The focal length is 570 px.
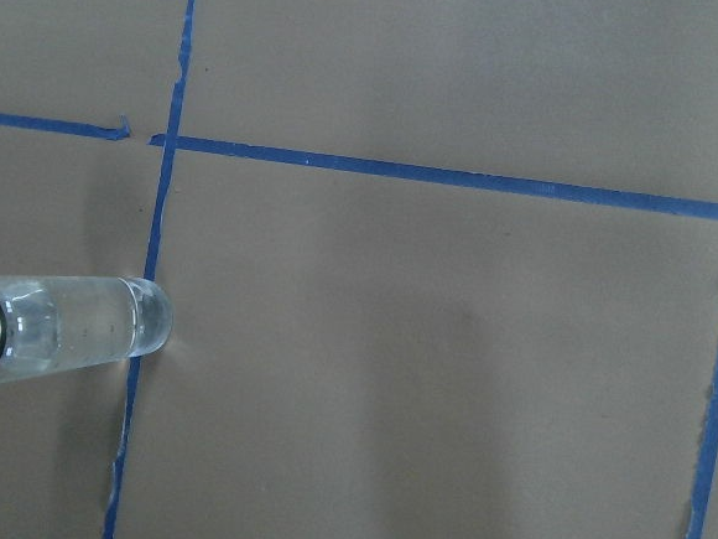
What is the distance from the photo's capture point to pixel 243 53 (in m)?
0.426

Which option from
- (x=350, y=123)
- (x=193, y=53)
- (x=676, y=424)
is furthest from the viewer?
(x=193, y=53)

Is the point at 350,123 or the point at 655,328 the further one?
the point at 350,123

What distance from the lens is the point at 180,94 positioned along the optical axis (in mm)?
439

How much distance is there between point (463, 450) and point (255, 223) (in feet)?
0.714

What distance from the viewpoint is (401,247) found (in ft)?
1.307

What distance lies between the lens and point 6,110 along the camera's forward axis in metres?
0.478

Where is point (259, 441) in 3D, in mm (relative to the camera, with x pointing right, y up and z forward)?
(-73, -127, 423)

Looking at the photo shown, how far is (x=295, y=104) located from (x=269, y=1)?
0.264 ft

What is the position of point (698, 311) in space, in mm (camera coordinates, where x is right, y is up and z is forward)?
(210, -26, 355)

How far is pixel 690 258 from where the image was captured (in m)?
0.356

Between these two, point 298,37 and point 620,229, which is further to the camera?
point 298,37

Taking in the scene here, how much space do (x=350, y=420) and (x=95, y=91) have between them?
328 millimetres

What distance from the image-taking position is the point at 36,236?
471 millimetres

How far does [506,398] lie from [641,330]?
0.312ft

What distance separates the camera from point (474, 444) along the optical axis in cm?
38.7

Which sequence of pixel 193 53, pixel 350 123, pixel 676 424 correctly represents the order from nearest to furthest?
pixel 676 424 < pixel 350 123 < pixel 193 53

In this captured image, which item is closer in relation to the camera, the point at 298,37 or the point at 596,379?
the point at 596,379

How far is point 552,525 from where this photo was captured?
0.375 m

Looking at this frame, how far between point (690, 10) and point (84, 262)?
1.532 ft

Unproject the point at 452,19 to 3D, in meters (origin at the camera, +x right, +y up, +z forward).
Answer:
(0.064, 0.171, 0.390)

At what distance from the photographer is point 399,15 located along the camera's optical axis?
39.9cm
